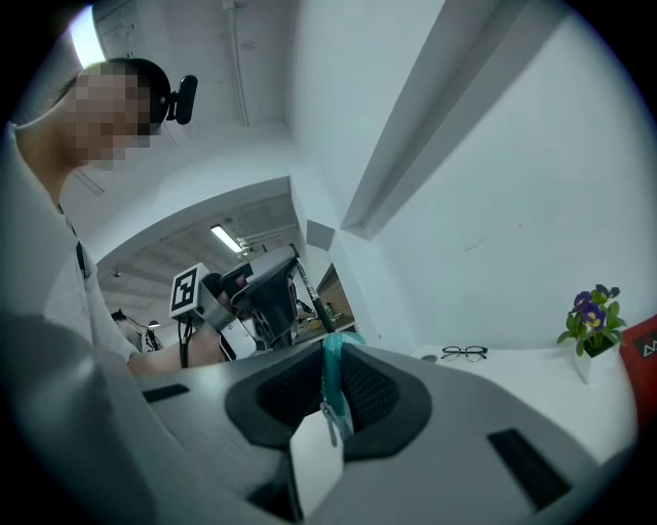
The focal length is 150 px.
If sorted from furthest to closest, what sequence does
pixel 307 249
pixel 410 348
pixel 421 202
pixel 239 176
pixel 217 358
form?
pixel 307 249
pixel 239 176
pixel 410 348
pixel 421 202
pixel 217 358

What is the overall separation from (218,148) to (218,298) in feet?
6.51

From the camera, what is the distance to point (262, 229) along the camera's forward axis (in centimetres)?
361.7

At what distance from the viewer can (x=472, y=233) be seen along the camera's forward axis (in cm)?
38.3

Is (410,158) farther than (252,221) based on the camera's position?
No

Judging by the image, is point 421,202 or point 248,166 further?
point 248,166

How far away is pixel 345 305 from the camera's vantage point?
7.676 ft

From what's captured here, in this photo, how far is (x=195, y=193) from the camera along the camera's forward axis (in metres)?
1.06

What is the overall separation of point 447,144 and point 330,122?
0.60 meters

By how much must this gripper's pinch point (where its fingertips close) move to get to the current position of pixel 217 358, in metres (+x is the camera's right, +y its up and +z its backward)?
(-0.140, -0.068, -0.052)

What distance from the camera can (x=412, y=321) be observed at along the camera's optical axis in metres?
0.82

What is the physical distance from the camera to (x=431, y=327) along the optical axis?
67.6cm

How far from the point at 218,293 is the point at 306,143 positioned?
1381 mm

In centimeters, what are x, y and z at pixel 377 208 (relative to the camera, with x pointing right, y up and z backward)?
(26.8, 32.4, -82.7)

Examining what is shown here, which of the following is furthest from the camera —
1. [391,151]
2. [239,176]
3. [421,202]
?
[239,176]

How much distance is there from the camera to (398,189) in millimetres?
623

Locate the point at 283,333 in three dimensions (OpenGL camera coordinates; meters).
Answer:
(-0.068, -0.101, -0.214)

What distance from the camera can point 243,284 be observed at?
0.18m

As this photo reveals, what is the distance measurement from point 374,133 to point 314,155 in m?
0.74

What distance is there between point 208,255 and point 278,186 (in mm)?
4462

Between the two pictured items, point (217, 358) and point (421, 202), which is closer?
point (217, 358)

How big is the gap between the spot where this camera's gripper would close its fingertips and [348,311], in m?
2.29

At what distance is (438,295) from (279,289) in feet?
2.21

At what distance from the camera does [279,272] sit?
0.20 metres

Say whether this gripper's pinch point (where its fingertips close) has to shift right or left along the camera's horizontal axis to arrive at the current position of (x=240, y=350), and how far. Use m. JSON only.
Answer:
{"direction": "left", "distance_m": 0.096}

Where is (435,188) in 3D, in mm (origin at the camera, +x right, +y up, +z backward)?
(377, 277, -456)

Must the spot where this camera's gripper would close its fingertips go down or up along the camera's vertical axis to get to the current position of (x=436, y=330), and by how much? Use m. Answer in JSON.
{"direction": "down", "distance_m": 0.267}
